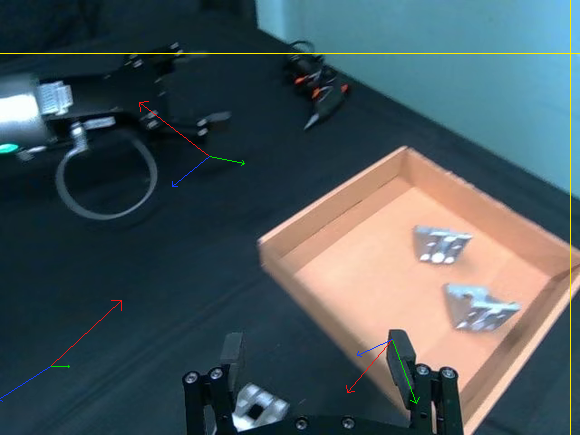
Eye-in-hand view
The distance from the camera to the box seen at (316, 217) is 34 centimeters.
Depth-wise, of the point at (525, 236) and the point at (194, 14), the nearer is the point at (525, 236).
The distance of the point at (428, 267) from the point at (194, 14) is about 68 centimeters.
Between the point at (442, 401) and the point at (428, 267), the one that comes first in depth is the point at (442, 401).
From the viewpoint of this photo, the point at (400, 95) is 85 centimeters away.
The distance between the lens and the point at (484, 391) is 24 centimeters.
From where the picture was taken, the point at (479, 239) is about 36 centimeters away.
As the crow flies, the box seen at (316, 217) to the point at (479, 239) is 17 centimeters.
